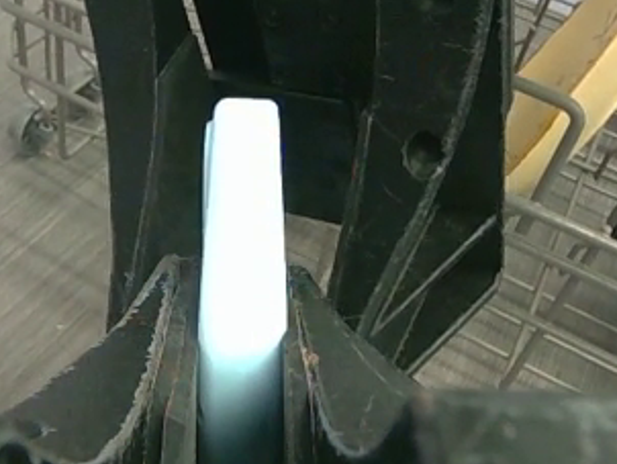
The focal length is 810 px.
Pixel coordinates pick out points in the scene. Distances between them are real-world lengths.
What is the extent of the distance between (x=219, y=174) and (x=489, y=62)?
7.0 cm

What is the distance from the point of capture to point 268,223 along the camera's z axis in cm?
11.7

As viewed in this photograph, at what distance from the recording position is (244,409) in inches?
4.11

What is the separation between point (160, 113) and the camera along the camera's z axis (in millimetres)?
191

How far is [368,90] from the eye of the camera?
192 mm

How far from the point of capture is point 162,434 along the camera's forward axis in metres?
0.074

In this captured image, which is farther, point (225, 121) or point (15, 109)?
point (15, 109)

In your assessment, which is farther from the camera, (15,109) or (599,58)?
(15,109)

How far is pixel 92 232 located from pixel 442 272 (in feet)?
1.090

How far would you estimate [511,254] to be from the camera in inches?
20.65

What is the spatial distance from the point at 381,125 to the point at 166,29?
5.9cm

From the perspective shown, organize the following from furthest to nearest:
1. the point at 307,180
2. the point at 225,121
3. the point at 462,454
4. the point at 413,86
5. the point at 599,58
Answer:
the point at 599,58 > the point at 307,180 > the point at 413,86 > the point at 225,121 > the point at 462,454

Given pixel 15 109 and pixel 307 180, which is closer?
pixel 307 180

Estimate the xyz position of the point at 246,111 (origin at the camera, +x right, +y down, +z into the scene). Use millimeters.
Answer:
(-11, -21, 139)

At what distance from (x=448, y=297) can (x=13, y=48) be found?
0.498 m

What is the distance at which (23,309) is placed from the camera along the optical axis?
43.6cm

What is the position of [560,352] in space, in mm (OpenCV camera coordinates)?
(147, 70, 485)

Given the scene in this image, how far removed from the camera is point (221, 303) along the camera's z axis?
105 mm

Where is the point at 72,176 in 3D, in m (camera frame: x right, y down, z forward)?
(-0.154, -0.036, 0.513)

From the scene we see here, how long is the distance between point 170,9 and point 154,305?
0.096 metres

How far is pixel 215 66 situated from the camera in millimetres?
210

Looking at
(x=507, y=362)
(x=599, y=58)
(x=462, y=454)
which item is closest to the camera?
(x=462, y=454)
